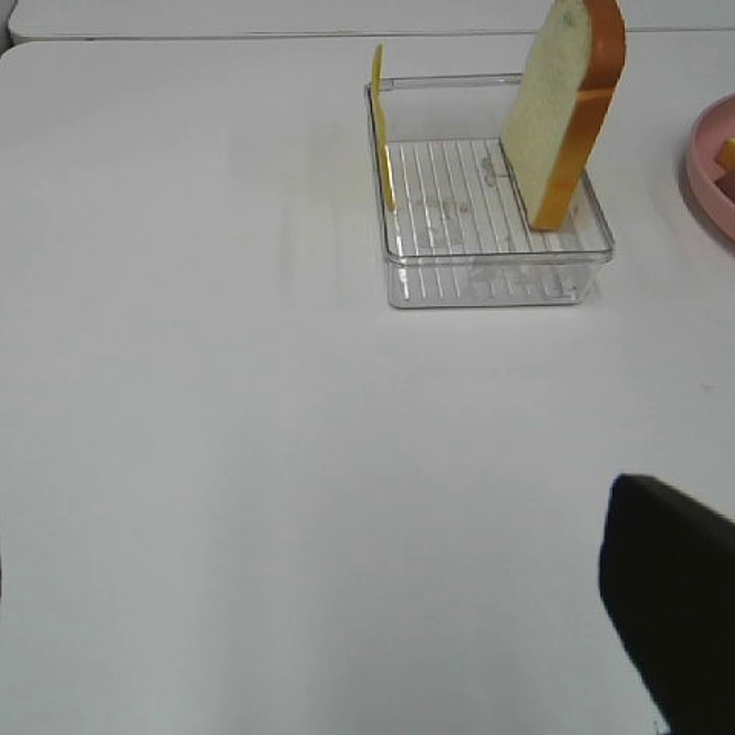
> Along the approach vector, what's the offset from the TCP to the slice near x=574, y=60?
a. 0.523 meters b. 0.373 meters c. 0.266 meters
b. 0.373 meters
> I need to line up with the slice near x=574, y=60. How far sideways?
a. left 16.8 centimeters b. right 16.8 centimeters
b. right 16.8 centimeters
